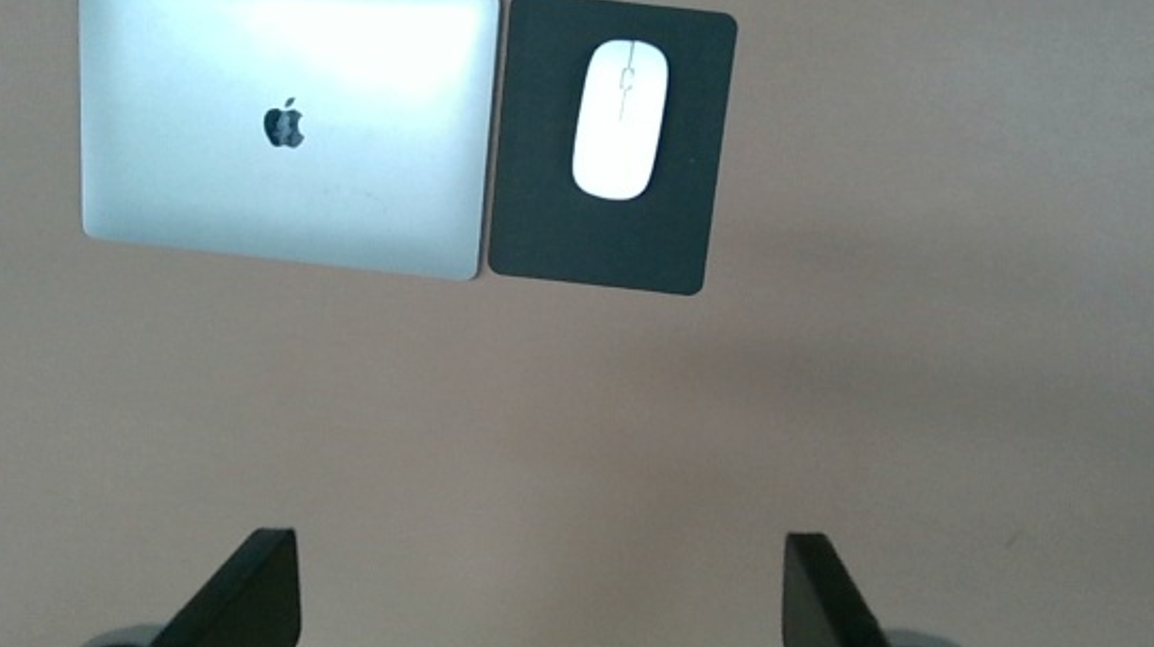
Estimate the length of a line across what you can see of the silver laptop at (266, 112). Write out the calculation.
True size ~ 30.6 cm
Opposite edges: (81, 94), (488, 135)
Apparent size = sqrt((488 - 81)**2 + (135 - 94)**2) = 409 px
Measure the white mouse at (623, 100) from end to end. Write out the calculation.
True size ~ 11.4 cm
Opposite edges: (607, 199), (633, 41)
Apparent size = sqrt((633 - 607)**2 + (199 - 41)**2) = 160 px
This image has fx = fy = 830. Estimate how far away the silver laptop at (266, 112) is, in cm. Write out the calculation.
Distance = focal length * true size / apparent size = 830 * 30.6 / 409 = 62.1 cm
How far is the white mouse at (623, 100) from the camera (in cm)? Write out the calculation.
Distance = focal length * true size / apparent size = 830 * 11.4 / 160 = 59.1 cm
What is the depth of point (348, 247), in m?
0.627
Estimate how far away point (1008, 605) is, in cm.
67.6
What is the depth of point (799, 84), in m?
0.599
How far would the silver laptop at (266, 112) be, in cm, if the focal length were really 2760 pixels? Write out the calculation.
Distance = focal length * true size / apparent size = 2760 * 30.6 / 409 = 206.5 cm
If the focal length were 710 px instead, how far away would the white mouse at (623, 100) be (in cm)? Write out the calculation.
Distance = focal length * true size / apparent size = 710 * 11.4 / 160 = 50.6 cm
